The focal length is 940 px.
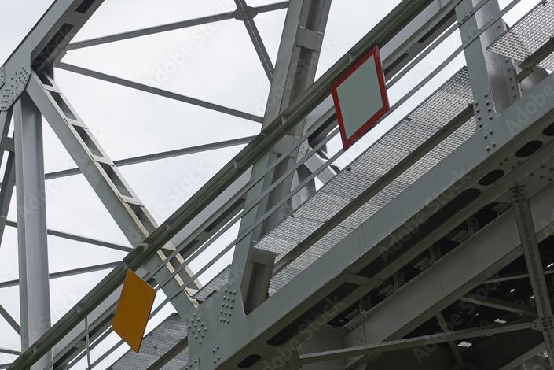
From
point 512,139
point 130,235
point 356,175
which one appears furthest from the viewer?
point 130,235

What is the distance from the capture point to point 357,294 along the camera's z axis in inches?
292

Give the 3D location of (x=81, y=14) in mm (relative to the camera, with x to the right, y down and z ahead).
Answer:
(-2724, -2370, 13027)

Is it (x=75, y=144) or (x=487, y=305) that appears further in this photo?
(x=75, y=144)

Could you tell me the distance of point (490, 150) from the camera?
6266 millimetres

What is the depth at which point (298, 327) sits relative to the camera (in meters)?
7.55

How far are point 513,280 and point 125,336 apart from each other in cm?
351

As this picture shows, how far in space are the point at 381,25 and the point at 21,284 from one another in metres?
6.62

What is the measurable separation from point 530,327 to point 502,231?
38.0 inches

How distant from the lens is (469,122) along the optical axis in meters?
6.97

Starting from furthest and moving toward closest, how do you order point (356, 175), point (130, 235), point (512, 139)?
point (130, 235), point (356, 175), point (512, 139)

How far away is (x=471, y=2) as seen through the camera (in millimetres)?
6920

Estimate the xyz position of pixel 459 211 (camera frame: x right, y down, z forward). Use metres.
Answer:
(1.32, 0.19, 6.85)

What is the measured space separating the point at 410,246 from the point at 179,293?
2.42 metres

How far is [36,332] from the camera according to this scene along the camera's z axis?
11.5 metres

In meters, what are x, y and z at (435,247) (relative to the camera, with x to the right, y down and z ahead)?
(1.34, 0.53, 7.97)

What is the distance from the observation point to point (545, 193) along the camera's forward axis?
7523mm

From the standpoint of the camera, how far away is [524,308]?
8.46 meters

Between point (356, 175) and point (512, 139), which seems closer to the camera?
point (512, 139)

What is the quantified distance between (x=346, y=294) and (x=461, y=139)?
1.51 metres

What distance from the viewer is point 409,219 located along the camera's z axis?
672 cm

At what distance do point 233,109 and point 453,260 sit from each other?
7081 mm

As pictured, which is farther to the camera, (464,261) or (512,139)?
(464,261)
